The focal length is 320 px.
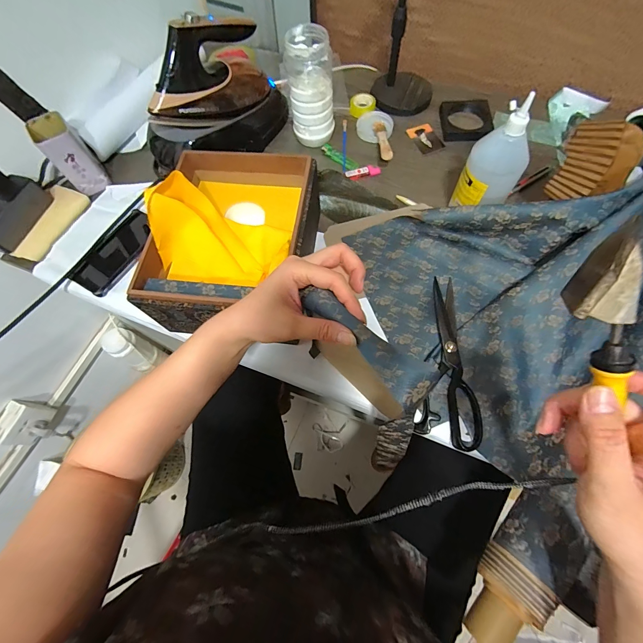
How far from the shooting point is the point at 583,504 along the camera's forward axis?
20.2cm

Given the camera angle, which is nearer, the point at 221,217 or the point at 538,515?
the point at 538,515

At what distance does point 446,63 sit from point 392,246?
0.455 metres

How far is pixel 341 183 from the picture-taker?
1.968 feet

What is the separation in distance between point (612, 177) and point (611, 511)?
43.0 centimetres

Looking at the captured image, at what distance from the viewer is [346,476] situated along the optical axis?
1.047 metres

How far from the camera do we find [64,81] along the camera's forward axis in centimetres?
62.3

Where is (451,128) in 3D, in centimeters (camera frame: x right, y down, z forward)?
(25.8, -38.3, 64.0)

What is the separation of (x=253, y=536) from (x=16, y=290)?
634 mm

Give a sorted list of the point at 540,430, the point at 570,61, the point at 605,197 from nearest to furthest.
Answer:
the point at 540,430
the point at 605,197
the point at 570,61

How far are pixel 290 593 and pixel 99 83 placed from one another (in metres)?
0.964

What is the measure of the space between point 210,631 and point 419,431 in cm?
29.2

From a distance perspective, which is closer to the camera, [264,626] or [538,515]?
[264,626]

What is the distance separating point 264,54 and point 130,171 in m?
0.432

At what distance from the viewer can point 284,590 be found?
10.74 inches

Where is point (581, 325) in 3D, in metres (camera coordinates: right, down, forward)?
(0.360, 0.006, 0.447)

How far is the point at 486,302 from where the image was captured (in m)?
0.494

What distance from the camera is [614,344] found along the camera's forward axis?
7.66 inches

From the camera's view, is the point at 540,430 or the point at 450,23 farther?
the point at 450,23

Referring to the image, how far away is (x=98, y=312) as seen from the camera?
2.700ft

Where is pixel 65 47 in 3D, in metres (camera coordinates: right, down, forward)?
(-0.498, -0.532, 0.627)

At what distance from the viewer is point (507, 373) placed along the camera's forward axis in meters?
0.439

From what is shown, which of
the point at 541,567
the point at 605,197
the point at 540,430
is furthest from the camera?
the point at 605,197
